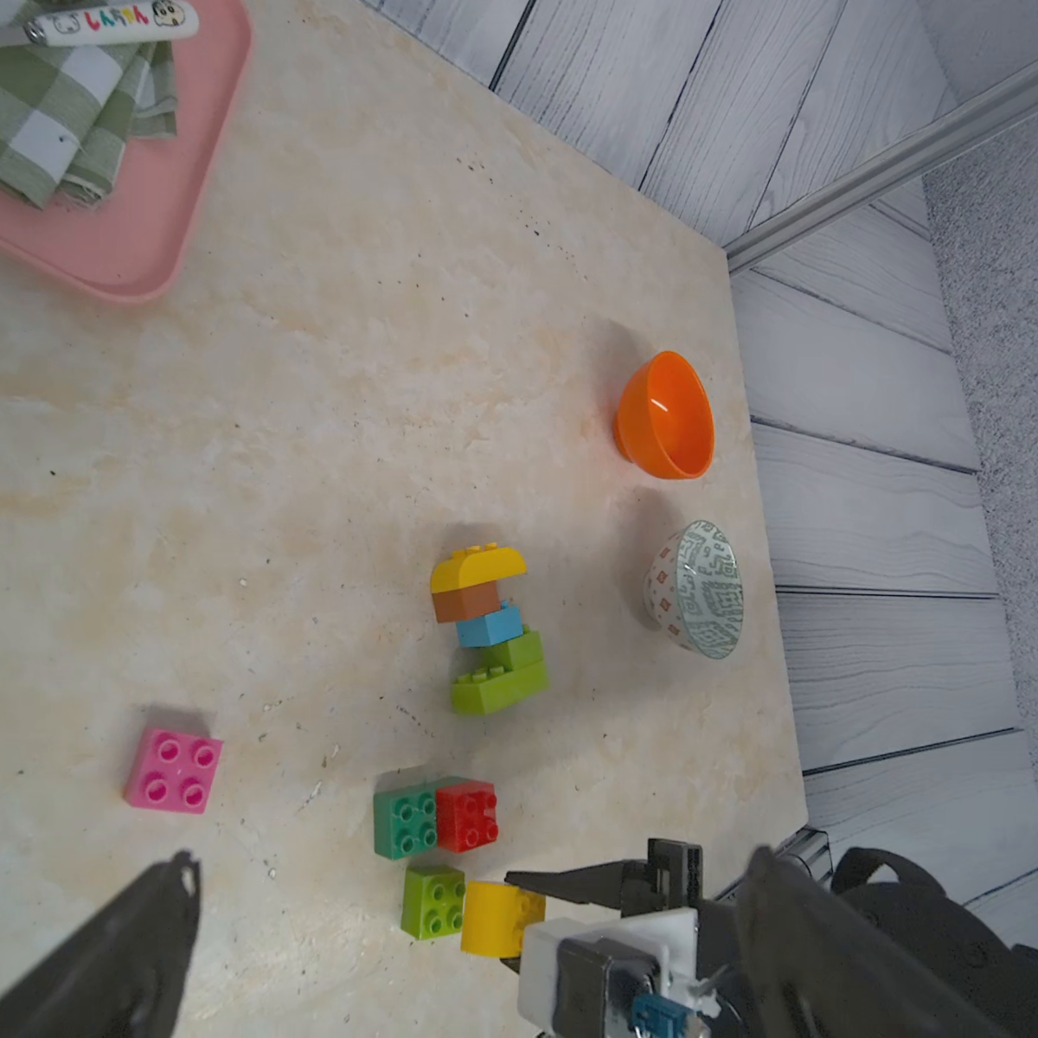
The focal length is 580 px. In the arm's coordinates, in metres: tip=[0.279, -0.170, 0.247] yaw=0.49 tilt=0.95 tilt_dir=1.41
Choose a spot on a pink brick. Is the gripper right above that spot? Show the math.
Pink brick: at (172, 772)
Spot straight below the gripper: (138, 767)
Gap right in the image ≈ 0.014 m
Gap up in the image ≈ -0.003 m
Image right, in the arm's axes = (cos(yaw), sin(yaw)) = (cos(0.49), sin(0.49)) = (0.882, 0.471)
Image up, in the arm's axes = (-sin(yaw), cos(yaw)) = (-0.471, 0.882)
Move = gap right × image right + gap up × image up = 0.014 × (0.882, 0.471) + (-0.003) × (-0.471, 0.882) = (0.014, 0.004) m
Target = tip + move = (0.279, -0.170) + (0.014, 0.004) = (0.293, -0.166) m
Distance to move = √(0.014² + 0.004²) = 0.015 m
Lined up (within 0.02 m)? 0.015 < 0.02, so yes
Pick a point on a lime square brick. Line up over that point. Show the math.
Lime square brick: at (432, 910)
Spot straight below the gripper: (138, 767)
Gap right in the image ≈ 0.162 m
Gap up in the image ≈ -0.083 m
Image right, in the arm's axes = (cos(yaw), sin(yaw)) = (cos(0.49), sin(0.49)) = (0.882, 0.471)
Image up, in the arm's axes = (-sin(yaw), cos(yaw)) = (-0.471, 0.882)
Move = gap right × image right + gap up × image up = 0.162 × (0.882, 0.471) + (-0.083) × (-0.471, 0.882) = (0.182, 0.003) m
Target = tip + move = (0.279, -0.170) + (0.182, 0.003) = (0.461, -0.167) m
Distance to move = √(0.182² + 0.003²) = 0.182 m
Lined up before moving (within 0.02 m)? 0.182 ≥ 0.02, so no
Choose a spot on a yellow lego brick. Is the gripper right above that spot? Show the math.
Yellow lego brick: at (477, 564)
Spot straight below the gripper: (138, 767)
Gap right in the image ≈ 0.183 m
Gap up in the image ≈ 0.107 m
Image right, in the arm's axes = (cos(yaw), sin(yaw)) = (cos(0.49), sin(0.49)) = (0.882, 0.471)
Image up, in the arm's axes = (-sin(yaw), cos(yaw)) = (-0.471, 0.882)
Move = gap right × image right + gap up × image up = 0.183 × (0.882, 0.471) + 0.107 × (-0.471, 0.882) = (0.111, 0.181) m
Target = tip + move = (0.279, -0.170) + (0.111, 0.181) = (0.390, 0.011) m
Distance to move = √(0.111² + 0.181²) = 0.212 m
Lined up (within 0.02 m)? 0.212 ≥ 0.02, so no
